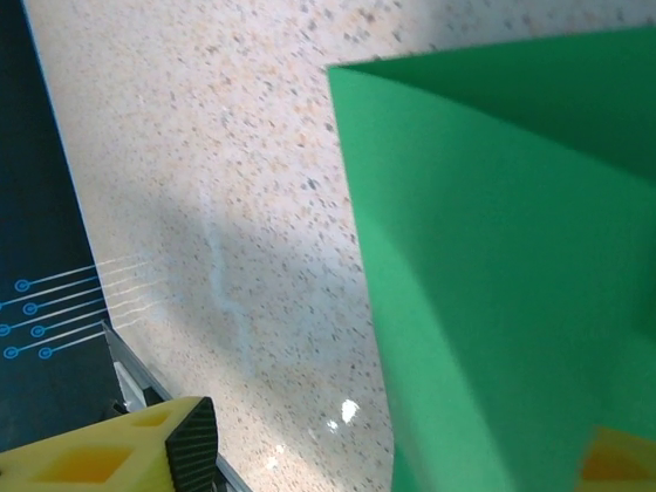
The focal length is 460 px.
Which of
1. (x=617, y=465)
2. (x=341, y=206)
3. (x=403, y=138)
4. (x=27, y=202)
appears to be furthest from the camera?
(x=27, y=202)

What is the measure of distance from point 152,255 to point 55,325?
40.4 centimetres

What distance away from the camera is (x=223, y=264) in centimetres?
28.1

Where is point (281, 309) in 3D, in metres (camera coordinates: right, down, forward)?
(-0.024, 0.033, 0.236)

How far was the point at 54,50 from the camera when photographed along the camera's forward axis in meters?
0.483

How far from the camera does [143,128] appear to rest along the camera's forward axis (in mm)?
328

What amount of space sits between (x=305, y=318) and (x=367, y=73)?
12.7cm

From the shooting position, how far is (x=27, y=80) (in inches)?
24.00

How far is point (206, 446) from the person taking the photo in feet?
0.297

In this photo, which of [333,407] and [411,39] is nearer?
[411,39]

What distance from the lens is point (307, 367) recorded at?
0.232m

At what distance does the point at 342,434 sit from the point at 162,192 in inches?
8.39

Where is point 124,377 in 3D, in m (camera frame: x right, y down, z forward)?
(-0.303, 0.196, 0.681)

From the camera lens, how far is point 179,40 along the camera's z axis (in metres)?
0.244

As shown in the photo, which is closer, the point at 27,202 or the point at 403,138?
the point at 403,138

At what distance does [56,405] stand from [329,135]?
0.748 m

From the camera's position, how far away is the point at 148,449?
0.068m

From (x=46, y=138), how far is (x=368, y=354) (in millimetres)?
635

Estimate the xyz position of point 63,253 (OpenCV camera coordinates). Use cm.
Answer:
(-39.0, 1.1, 67.5)

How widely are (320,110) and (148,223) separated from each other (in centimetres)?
25.9

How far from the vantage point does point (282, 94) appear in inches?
7.29

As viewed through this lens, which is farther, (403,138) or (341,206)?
(341,206)

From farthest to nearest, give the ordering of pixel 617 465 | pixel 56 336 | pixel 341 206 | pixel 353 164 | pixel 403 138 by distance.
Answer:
pixel 56 336, pixel 341 206, pixel 353 164, pixel 403 138, pixel 617 465
